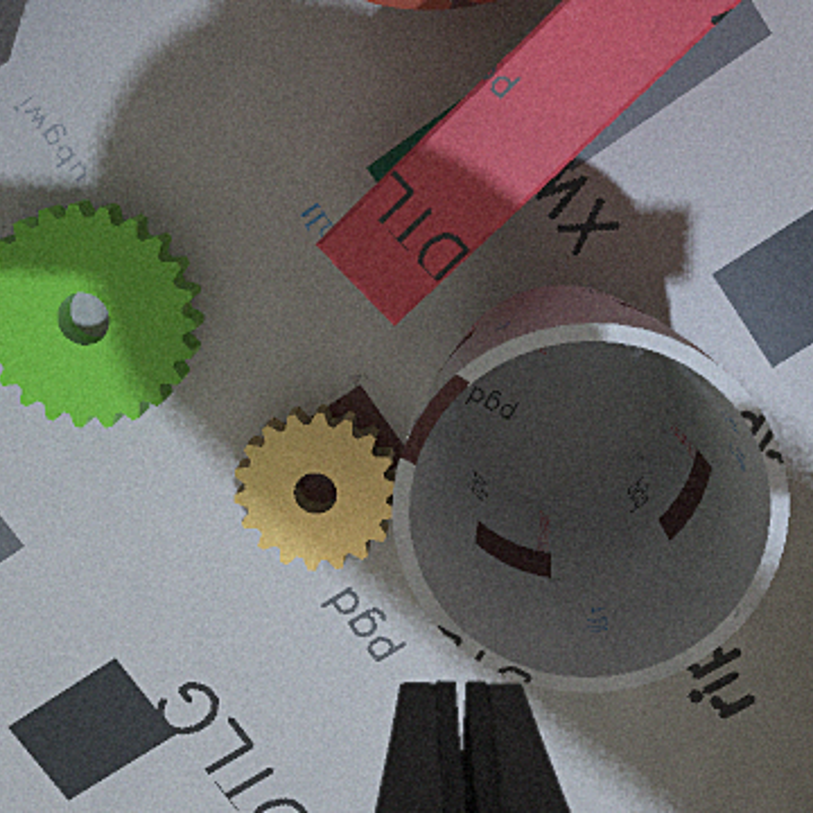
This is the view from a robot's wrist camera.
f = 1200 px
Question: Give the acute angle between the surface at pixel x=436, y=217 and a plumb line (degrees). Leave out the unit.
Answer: 90

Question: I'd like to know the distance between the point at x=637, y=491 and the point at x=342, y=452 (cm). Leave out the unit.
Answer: 6

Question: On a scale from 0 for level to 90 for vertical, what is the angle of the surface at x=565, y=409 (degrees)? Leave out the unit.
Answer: 0

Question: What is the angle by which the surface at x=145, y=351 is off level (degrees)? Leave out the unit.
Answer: 0

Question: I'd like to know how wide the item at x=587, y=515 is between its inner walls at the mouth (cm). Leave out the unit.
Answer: 6

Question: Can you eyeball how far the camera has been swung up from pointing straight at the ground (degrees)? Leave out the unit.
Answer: 16

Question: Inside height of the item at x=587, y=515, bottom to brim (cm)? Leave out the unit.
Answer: 7

